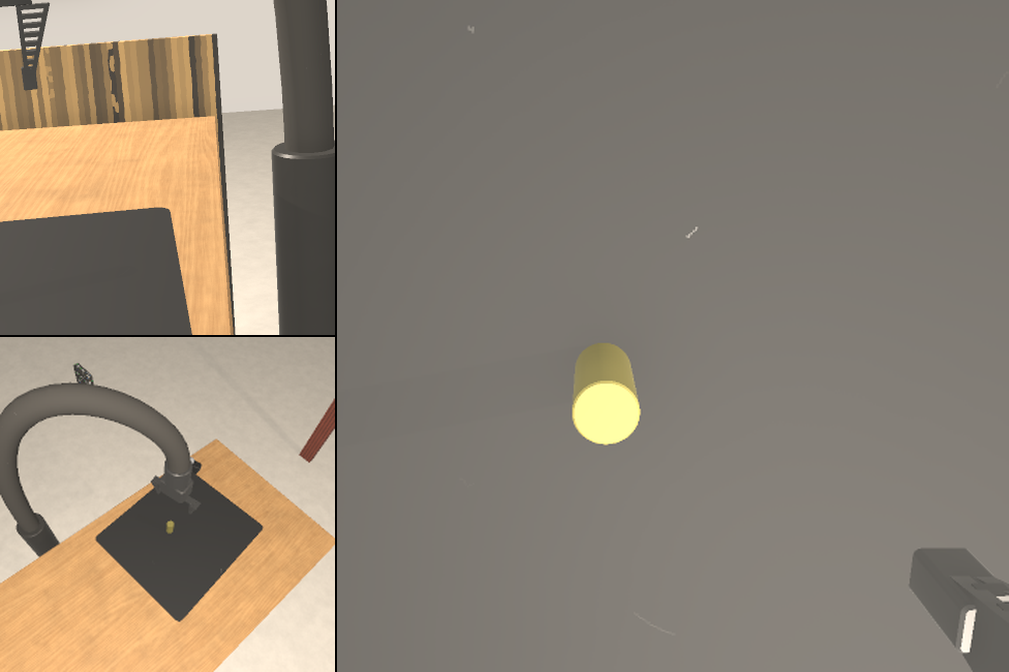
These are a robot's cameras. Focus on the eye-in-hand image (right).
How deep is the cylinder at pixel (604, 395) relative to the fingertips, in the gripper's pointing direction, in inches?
~4.3 in

